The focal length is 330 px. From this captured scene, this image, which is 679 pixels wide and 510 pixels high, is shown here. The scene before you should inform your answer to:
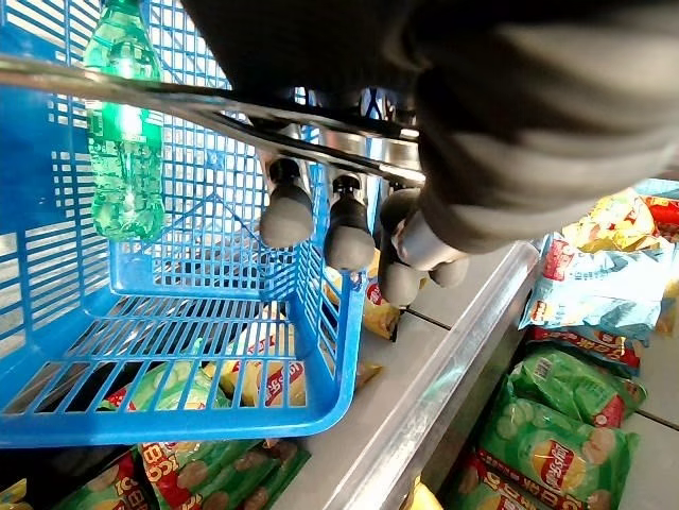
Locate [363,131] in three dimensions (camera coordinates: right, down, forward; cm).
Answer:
(0.5, -4.2, 9.9)

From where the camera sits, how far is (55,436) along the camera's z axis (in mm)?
211

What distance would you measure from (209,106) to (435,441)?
0.380 m

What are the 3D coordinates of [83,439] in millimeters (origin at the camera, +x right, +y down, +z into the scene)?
(-170, 107, 214)

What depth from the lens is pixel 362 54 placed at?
0.213ft

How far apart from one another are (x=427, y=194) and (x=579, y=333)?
0.707 metres

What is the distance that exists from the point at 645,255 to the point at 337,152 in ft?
2.031

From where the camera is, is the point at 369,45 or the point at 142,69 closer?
the point at 369,45

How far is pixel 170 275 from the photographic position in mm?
407

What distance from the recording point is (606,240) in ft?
2.080

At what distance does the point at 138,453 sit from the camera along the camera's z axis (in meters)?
0.477

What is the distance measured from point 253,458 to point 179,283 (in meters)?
0.282

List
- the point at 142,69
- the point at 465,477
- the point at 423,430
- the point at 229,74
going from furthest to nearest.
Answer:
1. the point at 465,477
2. the point at 423,430
3. the point at 142,69
4. the point at 229,74

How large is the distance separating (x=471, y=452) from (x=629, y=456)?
216 mm

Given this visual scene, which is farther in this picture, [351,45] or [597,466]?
[597,466]

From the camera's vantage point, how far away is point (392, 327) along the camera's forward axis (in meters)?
0.728

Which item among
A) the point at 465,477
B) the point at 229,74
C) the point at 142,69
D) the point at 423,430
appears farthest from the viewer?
the point at 465,477

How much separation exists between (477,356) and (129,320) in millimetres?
403

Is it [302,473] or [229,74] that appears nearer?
[229,74]

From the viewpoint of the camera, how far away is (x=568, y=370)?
60.5 cm

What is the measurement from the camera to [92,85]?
8.3cm

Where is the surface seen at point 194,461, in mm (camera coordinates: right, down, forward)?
(-203, 251, 446)

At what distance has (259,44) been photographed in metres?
0.069
